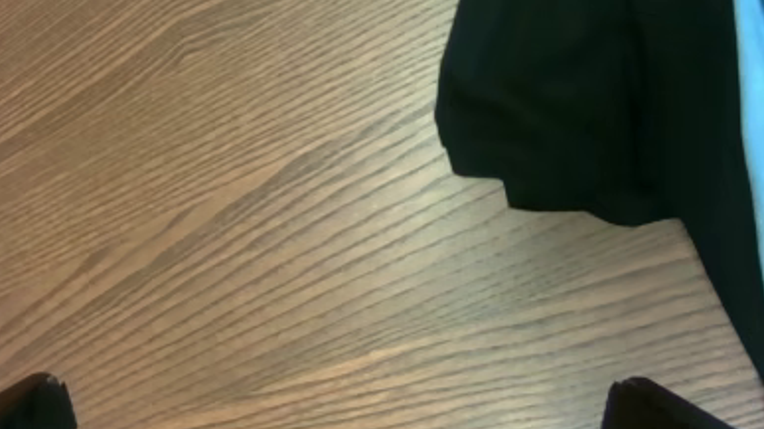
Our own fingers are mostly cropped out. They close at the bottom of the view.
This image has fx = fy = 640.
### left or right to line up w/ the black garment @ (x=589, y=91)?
right

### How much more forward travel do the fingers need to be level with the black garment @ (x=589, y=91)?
21.5 cm

